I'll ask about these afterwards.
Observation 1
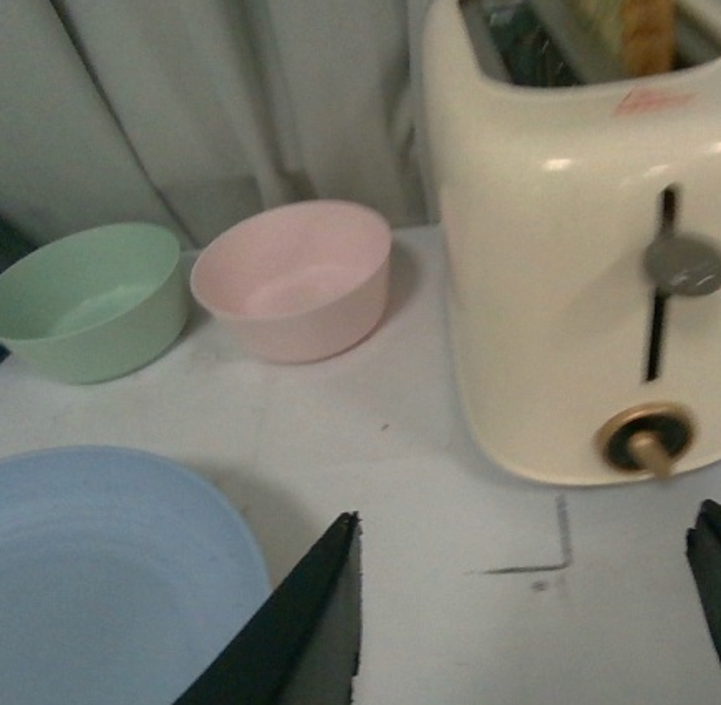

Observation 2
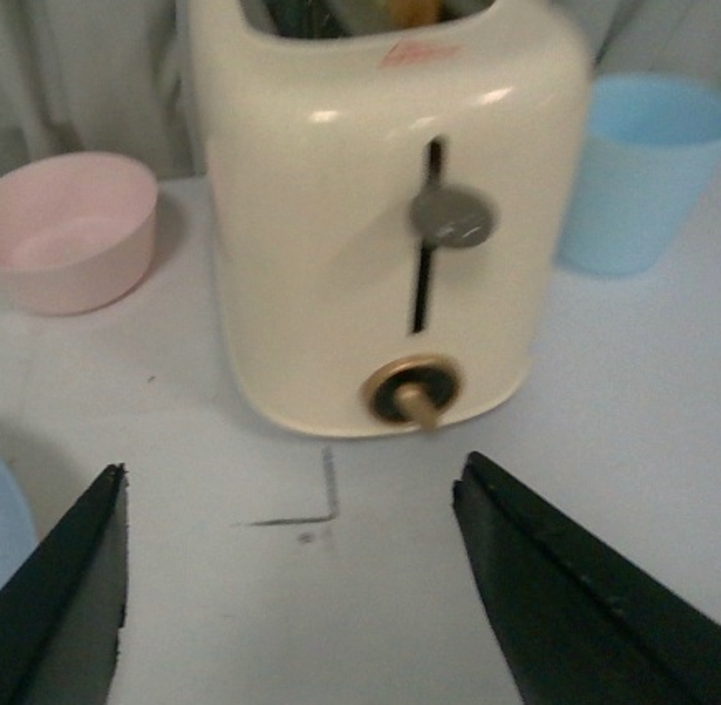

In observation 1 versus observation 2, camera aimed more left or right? left
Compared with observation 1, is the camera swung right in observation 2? yes
